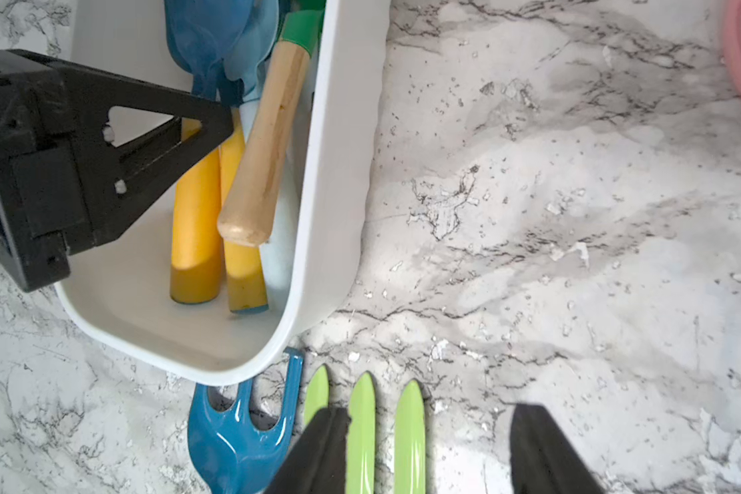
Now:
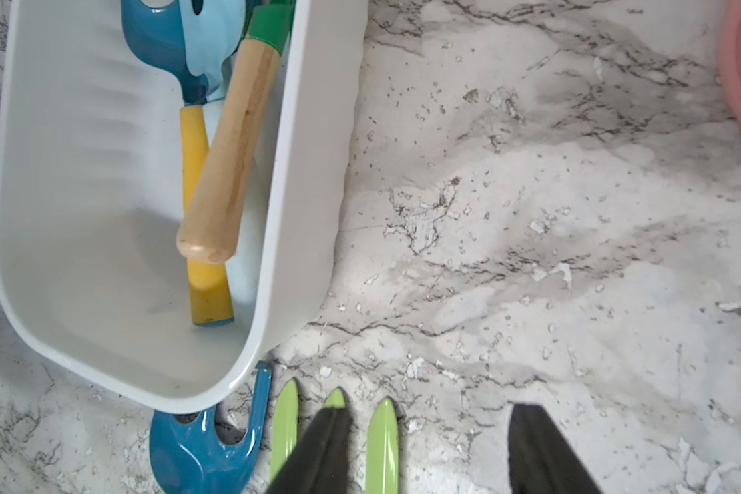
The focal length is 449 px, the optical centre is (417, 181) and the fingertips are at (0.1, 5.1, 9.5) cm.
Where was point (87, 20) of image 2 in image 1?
[137, 34]
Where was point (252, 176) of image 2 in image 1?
[285, 167]
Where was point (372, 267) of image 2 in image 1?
[397, 254]
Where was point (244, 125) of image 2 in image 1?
[278, 118]
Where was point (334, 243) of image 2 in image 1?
[361, 233]
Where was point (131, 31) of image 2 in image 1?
[173, 38]
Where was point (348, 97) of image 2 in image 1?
[373, 95]
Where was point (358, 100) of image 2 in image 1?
[381, 98]
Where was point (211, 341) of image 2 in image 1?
[247, 325]
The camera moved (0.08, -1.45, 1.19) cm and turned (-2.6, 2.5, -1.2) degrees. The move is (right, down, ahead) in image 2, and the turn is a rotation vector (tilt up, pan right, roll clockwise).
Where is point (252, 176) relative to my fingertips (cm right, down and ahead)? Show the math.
In image 1: (285, 167)
Lens distortion: small
With the camera's turn undone = (285, 167) rotated by (2.6, -2.5, 1.2) degrees = (264, 143)
Disparity in y = 143 - 176 = -33 px
Pixels from centre = 143 - 181 = -38 px
Depth = (focal length · move down - pixels from centre · move ahead) / disparity = (449 · (-1.45) - (-38) · 1.19) / (-33) = (-651.05 - (-45.22)) / (-33) = -605.83 / (-33) = 18.4 cm
Right of the camera = (x - centre x) · depth / focal length = (252 - 417) · 18.4 / 449 = -6.8 cm
Down from the camera = (y - centre y) · depth / focal length = (176 - 181) · 18.4 / 449 = -0.2 cm
Offset = (right, down, depth) - fingertips = (-6.8, -0.2, 18.4) - (0.1, 5.1, 9.5) = (-6.9, -5.3, 8.9) cm
Is that point where the fingertips would close? no
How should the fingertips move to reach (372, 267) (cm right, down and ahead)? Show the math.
In image 1: (397, 254)
Lens distortion: small
With the camera's turn undone = (397, 254) rotated by (2.6, -2.5, 1.2) degrees = (376, 233)
Disparity in y = 233 - 267 = -34 px
Pixels from centre = 233 - 181 = 52 px
Depth = (focal length · move down - pixels from centre · move ahead) / disparity = (449 · (-1.45) - 52 · 1.19) / (-34) = (-651.05 - 61.88) / (-34) = -712.93 / (-34) = 21.0 cm
Right of the camera ≈ -2.1 cm
Down from the camera ≈ 3.7 cm
Offset = (right, down, depth) - fingertips = (-2.1, 3.7, 21.0) - (0.1, 5.1, 9.5) = (-2.2, -1.4, 11.5) cm
Is that point where the fingertips would close? no
